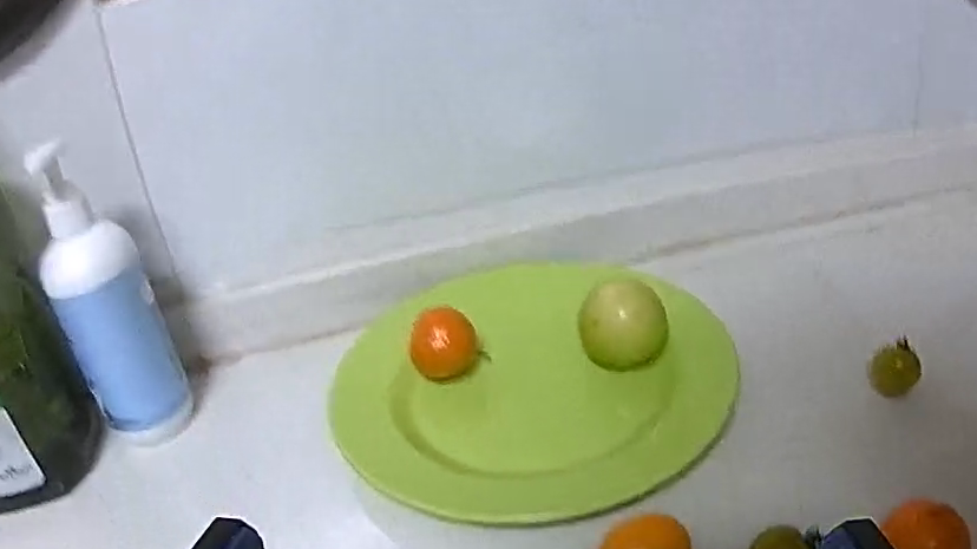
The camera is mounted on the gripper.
Which side of the small orange fruit located at x=445, y=342, right or left from the camera's view, can a gripper come in from sideways with no risk of bumping the white pump bottle located at x=109, y=327?
Answer:
right
If this shot were printed on clear film and looked at from the front, would the small orange fruit located at x=445, y=342 appear on the right or left of the white pump bottle located at x=109, y=327?
Answer:
right
